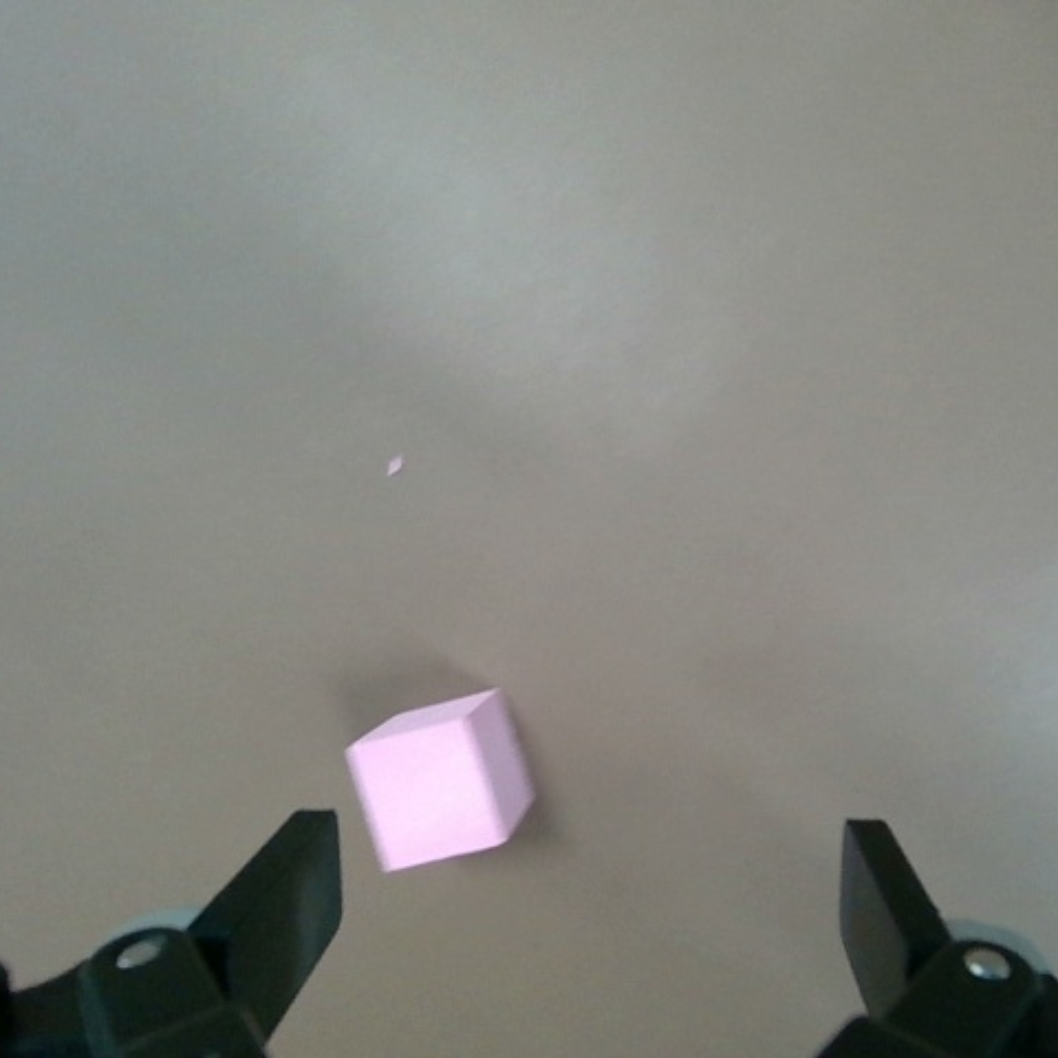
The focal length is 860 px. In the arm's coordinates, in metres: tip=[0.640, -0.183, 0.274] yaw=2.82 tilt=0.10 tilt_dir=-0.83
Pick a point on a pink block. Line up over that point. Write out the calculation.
Pink block: at (441, 776)
Where the gripper would land: (674, 637)
Offset right in the image ≈ -0.106 m
Offset up in the image ≈ -0.055 m
Image right, in the arm's axes = (cos(yaw), sin(yaw)) = (cos(2.82), sin(2.82)) = (-0.949, 0.316)
Image up, in the arm's axes = (-sin(yaw), cos(yaw)) = (-0.316, -0.949)
Move = offset right × image right + offset up × image up = -0.106 × (-0.949, 0.316) + (-0.055) × (-0.316, -0.949) = (0.118, 0.019) m
Target = tip + move = (0.640, -0.183) + (0.118, 0.019) = (0.758, -0.164) m
Distance to move = √(0.118² + 0.019²) = 0.120 m
Already lined up (within 0.02 m)? 0.120 ≥ 0.02, so no
